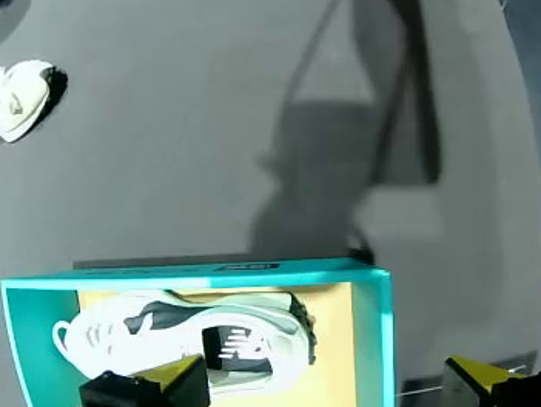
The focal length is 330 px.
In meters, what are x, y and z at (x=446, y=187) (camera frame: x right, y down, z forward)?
(0.208, -0.024, 0.351)

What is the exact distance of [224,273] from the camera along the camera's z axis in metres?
0.239

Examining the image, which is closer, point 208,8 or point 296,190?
point 296,190

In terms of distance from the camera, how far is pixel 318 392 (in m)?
0.332

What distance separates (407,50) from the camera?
14.78 inches

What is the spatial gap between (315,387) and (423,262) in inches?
7.70

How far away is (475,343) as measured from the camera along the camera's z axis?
323mm

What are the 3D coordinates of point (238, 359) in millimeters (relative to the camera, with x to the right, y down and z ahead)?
(-38, 153, 300)

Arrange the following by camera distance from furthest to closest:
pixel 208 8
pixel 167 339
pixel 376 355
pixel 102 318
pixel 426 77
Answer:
1. pixel 208 8
2. pixel 426 77
3. pixel 102 318
4. pixel 167 339
5. pixel 376 355

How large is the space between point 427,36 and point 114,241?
0.493 meters

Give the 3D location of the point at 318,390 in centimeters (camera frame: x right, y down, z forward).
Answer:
(4.8, 21.7, 33.3)

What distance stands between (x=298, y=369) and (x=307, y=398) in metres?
0.120

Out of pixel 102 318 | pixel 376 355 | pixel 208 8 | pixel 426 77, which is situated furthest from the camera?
pixel 208 8

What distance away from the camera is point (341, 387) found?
33.1cm

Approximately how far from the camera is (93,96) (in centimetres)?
41.1

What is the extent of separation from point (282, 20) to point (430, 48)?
203 mm

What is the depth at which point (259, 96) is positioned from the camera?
384 millimetres

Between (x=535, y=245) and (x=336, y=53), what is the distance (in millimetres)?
371

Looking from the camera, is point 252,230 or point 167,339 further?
point 252,230

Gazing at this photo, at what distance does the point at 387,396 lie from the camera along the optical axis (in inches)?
8.02

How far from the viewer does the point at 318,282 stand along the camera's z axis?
216mm

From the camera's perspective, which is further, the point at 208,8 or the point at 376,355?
the point at 208,8

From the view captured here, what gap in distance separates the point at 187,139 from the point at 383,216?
0.819ft
